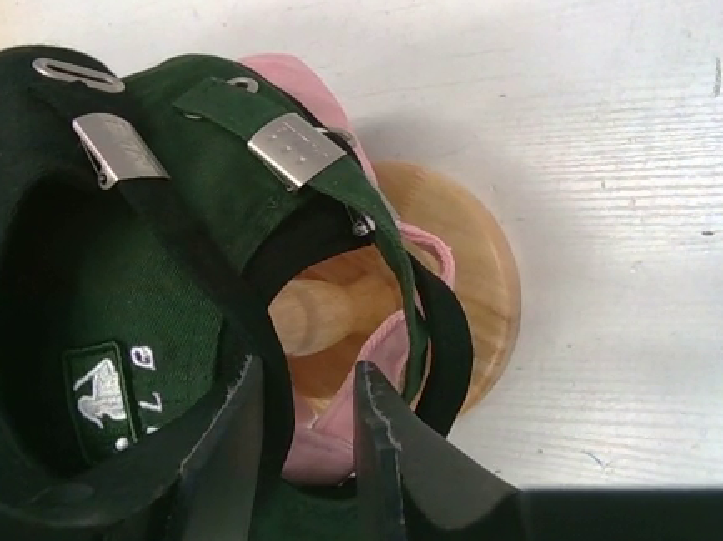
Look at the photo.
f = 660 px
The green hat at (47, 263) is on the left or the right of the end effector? left
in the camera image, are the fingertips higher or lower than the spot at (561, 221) lower
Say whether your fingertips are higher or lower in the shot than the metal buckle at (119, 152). lower
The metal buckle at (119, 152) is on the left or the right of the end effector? left
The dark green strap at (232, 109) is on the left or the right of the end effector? left
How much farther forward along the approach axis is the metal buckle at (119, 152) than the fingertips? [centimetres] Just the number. 4.4
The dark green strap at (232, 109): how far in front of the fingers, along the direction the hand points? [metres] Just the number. 0.072
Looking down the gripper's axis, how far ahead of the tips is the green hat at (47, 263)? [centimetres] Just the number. 2.1
